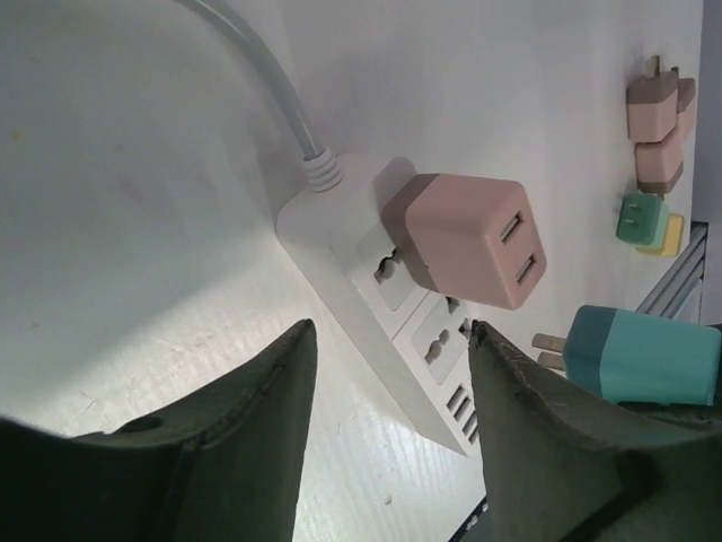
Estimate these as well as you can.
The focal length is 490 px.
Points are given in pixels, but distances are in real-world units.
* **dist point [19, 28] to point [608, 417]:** 15.5 centimetres.
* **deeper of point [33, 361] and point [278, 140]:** Point [278, 140].
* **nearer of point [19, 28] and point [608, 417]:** Point [608, 417].
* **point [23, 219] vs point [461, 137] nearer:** Point [23, 219].
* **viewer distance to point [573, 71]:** 30.6 centimetres.
